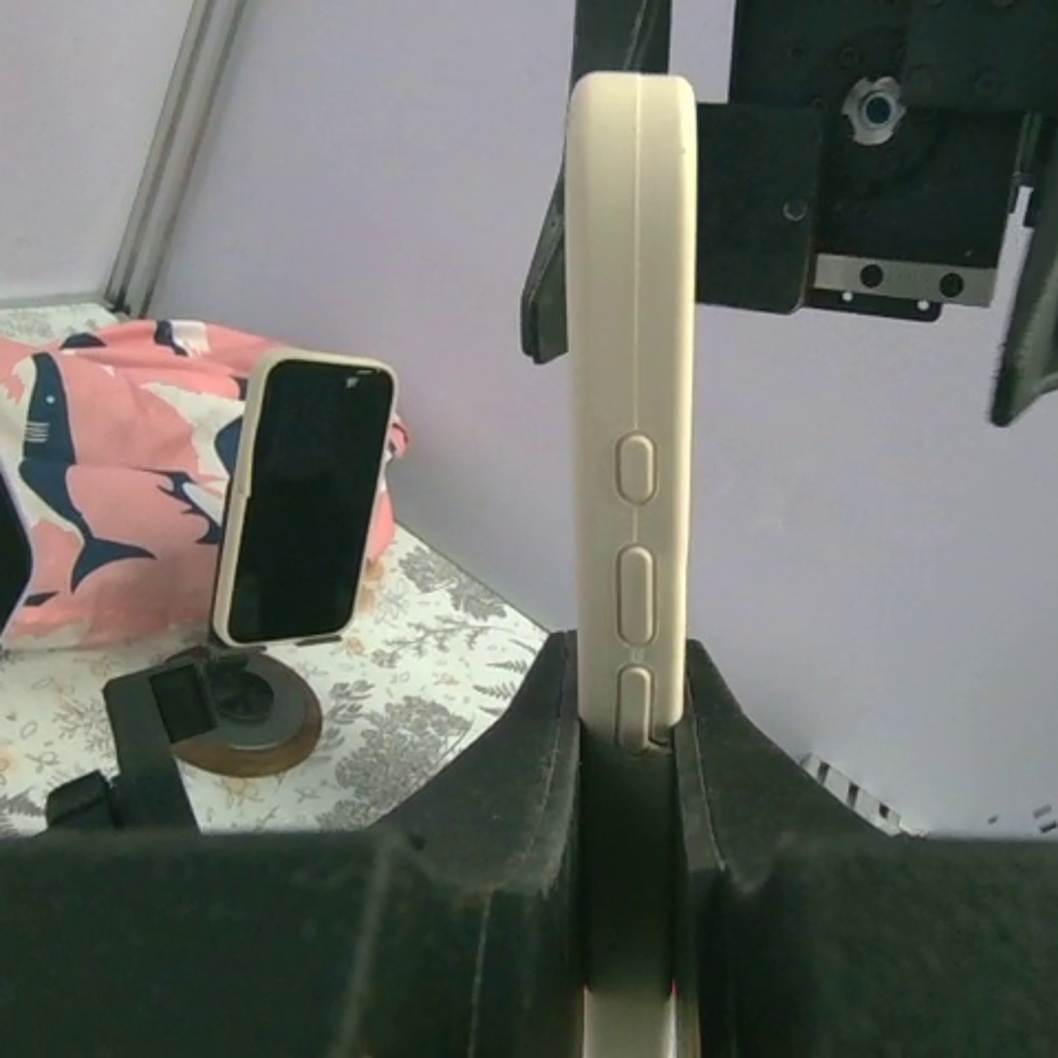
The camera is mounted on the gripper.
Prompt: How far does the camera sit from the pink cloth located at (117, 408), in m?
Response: 0.556

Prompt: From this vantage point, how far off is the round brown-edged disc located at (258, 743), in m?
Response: 0.500

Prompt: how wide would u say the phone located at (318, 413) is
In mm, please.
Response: 73

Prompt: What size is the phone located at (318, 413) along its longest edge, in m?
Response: 0.150

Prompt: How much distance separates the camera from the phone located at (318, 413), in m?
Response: 0.452

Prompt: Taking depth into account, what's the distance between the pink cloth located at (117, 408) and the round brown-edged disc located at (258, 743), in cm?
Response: 22.1

